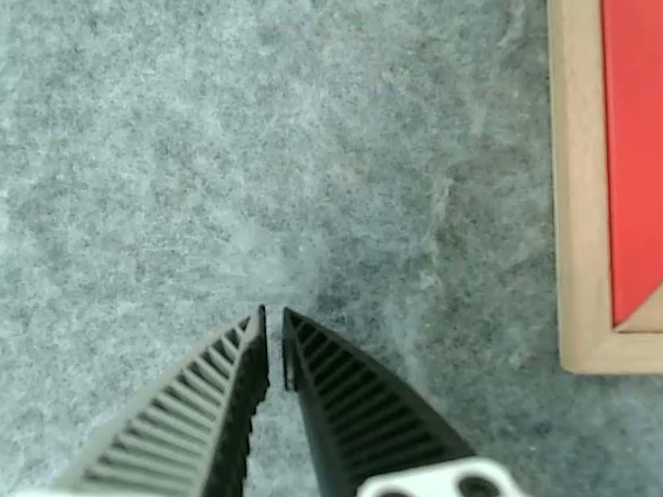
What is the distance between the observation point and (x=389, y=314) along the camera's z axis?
144mm

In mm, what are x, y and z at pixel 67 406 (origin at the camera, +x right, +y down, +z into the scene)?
(-74, 45, 147)

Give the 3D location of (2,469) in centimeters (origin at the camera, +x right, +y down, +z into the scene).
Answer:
(-9.3, 6.3, 14.6)

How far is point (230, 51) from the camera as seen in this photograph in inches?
5.96

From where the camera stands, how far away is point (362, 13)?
15.0cm

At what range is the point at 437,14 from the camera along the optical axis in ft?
0.490

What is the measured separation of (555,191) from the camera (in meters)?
0.142

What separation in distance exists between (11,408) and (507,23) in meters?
0.176

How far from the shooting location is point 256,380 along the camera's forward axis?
4.56 inches

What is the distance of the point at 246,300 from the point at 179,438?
61 mm

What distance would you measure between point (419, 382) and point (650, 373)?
0.197ft

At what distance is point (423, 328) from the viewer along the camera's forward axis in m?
0.143

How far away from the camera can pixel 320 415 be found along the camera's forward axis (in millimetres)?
95

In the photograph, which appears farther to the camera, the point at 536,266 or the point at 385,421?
the point at 536,266

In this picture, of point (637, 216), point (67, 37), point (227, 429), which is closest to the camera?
point (227, 429)

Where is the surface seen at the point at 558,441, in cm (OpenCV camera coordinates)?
(6.0, 5.1, 14.0)

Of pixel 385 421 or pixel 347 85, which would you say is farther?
pixel 347 85

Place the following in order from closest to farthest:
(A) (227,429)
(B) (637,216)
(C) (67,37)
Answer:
(A) (227,429)
(B) (637,216)
(C) (67,37)

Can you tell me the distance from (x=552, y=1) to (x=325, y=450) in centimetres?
12.8

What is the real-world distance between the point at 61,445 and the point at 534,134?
15.7 centimetres

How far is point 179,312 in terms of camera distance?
147 mm

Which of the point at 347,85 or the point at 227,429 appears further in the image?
the point at 347,85

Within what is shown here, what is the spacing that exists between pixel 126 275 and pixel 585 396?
0.424 ft
